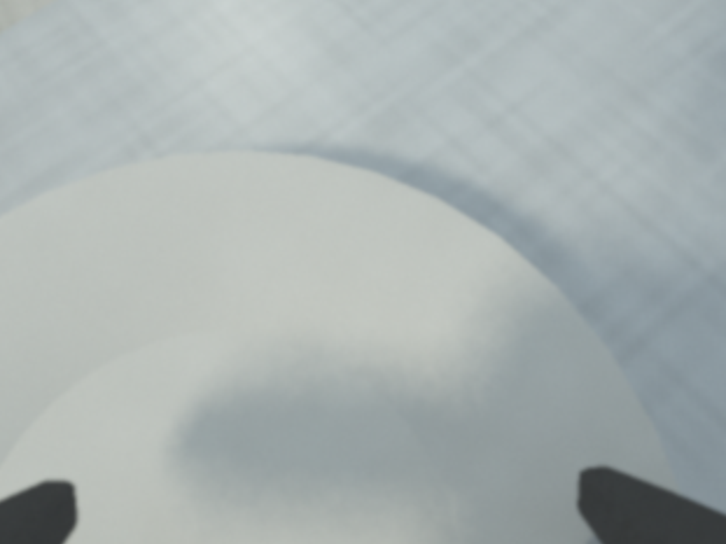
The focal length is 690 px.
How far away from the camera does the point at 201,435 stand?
123 mm

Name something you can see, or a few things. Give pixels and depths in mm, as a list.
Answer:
- plate [225, 414]: 124 mm

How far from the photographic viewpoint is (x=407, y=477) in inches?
4.68

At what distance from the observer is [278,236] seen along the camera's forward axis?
13.0 centimetres

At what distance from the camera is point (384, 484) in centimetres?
11.8

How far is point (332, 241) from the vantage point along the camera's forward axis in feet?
0.421

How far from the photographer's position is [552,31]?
16.1cm

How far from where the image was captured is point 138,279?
0.425ft
